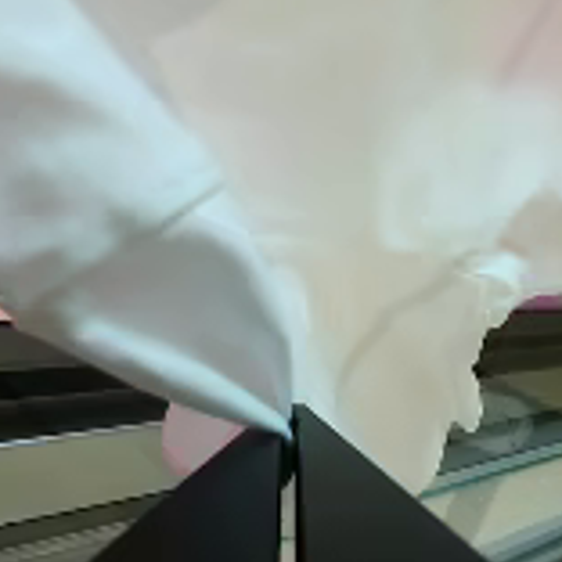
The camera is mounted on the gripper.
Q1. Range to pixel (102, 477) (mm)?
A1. 255 mm

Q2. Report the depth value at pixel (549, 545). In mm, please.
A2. 445 mm

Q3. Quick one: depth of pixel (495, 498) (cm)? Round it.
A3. 41 cm

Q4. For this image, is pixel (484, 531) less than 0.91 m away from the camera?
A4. Yes

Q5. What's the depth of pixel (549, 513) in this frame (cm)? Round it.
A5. 45 cm

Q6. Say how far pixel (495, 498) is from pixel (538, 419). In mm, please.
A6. 43 mm

